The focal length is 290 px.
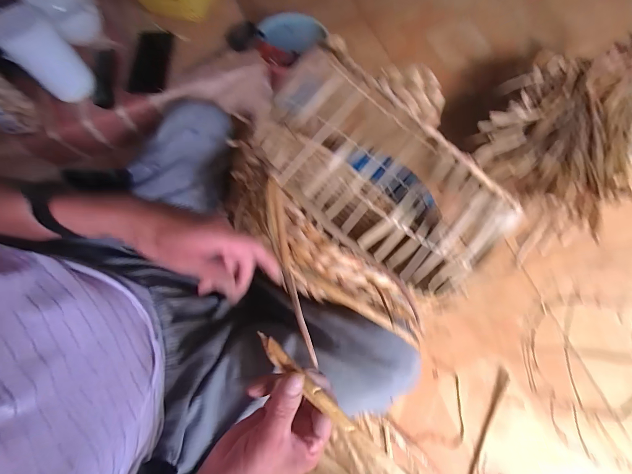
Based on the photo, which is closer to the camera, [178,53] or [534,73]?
[178,53]

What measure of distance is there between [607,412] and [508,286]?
1.326 ft

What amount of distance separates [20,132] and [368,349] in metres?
0.74

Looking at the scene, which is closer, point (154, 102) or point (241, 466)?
point (241, 466)

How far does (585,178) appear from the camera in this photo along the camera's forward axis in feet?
2.35

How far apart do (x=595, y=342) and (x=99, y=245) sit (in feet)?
4.11

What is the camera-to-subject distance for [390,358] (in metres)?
0.38

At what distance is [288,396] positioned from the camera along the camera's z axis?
10.18 inches

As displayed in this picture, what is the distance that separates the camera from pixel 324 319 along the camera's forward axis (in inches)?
16.48

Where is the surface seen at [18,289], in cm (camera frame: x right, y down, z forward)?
(-26.3, 4.6, 25.9)

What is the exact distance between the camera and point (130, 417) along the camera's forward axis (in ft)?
0.92

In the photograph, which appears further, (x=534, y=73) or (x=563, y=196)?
(x=534, y=73)

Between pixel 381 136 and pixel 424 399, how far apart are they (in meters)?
0.75

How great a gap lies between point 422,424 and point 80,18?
122.6 cm

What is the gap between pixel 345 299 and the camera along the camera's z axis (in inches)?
15.96

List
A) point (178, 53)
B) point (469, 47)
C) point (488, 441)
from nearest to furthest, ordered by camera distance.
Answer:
point (178, 53) < point (488, 441) < point (469, 47)

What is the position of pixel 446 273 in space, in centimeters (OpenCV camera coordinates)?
(20.8, 5.9, 47.0)

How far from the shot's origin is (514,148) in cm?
79.2

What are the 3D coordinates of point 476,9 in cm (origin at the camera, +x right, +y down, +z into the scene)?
(74.2, -105.4, 136.0)

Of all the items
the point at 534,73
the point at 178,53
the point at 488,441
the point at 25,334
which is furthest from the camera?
the point at 534,73

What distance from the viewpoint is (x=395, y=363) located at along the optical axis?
1.237ft

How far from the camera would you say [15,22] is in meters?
0.48

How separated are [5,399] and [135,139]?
54.8 centimetres
